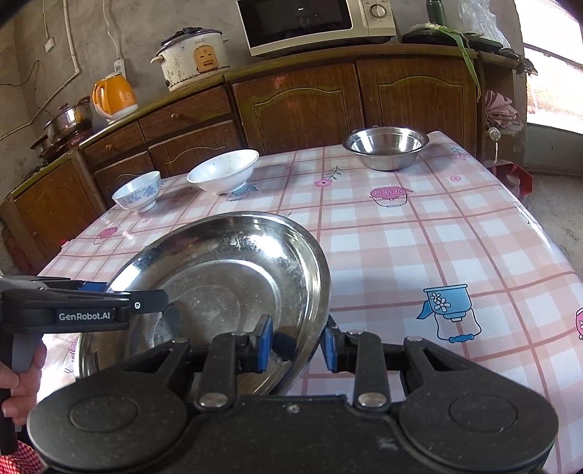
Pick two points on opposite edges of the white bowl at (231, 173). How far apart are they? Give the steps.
Real size ≈ 11.9 cm
Edges: (196, 185), (256, 161)
Size in the image = √((256 - 196)² + (185 - 161)²) = 65 px
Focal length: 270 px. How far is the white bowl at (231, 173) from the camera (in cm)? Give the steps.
Distance = focal length × real size / size in the image = 270 × 11.9 / 65 = 49.4 cm
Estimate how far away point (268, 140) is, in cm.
79.1
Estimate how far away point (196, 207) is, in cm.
49.9
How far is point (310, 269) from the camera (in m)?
0.159
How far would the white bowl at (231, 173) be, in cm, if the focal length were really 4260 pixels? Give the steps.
Distance = focal length × real size / size in the image = 4260 × 11.9 / 65 = 779.9 cm
